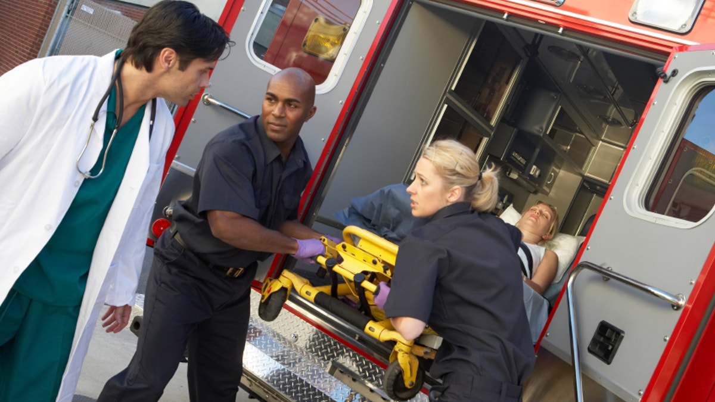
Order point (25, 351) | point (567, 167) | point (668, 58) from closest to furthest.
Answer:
point (25, 351) < point (668, 58) < point (567, 167)

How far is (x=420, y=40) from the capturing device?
4.58 metres

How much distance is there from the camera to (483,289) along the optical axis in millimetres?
2475

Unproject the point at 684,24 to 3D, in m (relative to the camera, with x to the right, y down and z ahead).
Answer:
(1.53, -0.83, 3.26)

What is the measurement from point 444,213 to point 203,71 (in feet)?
3.44

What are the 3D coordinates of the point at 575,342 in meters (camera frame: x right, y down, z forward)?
(0.93, 0.60, 2.97)

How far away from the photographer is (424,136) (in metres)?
5.21

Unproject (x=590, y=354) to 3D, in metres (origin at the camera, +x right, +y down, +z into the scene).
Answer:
(1.00, 0.66, 3.01)

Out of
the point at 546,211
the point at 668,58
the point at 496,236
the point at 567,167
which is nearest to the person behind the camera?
the point at 496,236

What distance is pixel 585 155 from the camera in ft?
28.1

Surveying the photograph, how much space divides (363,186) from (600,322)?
2096 mm

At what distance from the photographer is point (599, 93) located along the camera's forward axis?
729cm

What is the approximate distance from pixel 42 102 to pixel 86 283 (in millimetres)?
611

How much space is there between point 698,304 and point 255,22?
2.90 meters

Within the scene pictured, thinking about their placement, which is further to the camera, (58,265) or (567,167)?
(567,167)

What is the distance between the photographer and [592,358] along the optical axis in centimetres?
299

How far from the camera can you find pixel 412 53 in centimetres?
459

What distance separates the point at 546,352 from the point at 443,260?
1.08 meters

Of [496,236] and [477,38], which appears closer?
[496,236]

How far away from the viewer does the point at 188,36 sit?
2250mm

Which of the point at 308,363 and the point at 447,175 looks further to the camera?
the point at 308,363

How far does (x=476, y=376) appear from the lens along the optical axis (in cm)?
239

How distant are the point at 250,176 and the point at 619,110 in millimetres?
5690
